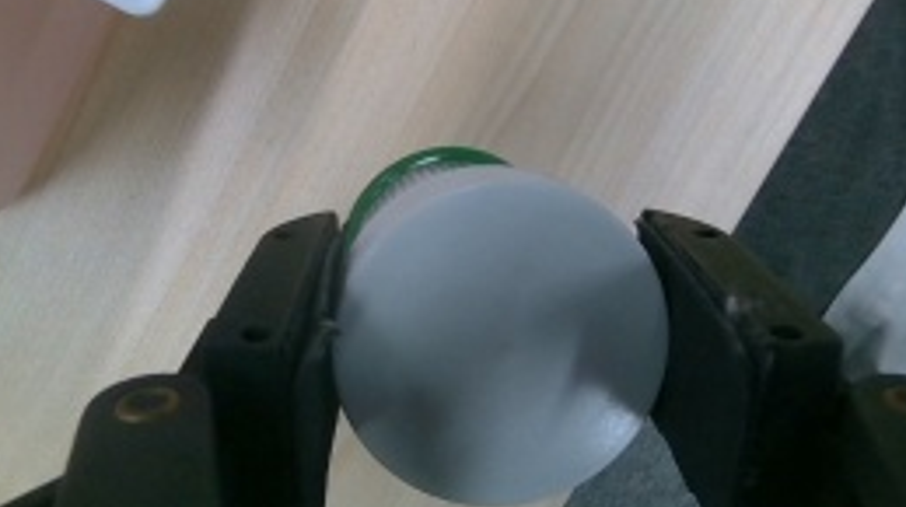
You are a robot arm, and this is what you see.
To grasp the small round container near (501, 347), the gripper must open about 3.9 centimetres.
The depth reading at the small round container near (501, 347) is 8.8 centimetres.
